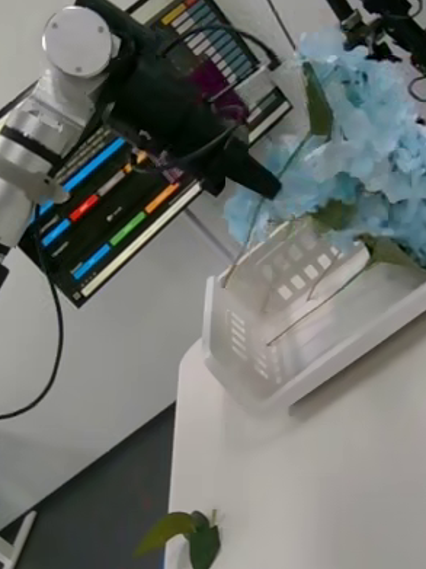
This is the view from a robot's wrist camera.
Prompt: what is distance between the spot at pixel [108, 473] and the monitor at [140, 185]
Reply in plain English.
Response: The monitor at [140, 185] lies at a distance from the spot at pixel [108, 473] of about 155 cm.

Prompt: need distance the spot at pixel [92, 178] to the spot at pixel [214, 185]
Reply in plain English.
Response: The 3D distance between the spot at pixel [92, 178] and the spot at pixel [214, 185] comes to 150 cm.

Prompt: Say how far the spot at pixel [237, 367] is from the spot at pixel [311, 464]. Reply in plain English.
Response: Taking depth into account, the spot at pixel [237, 367] and the spot at pixel [311, 464] are 15 cm apart.

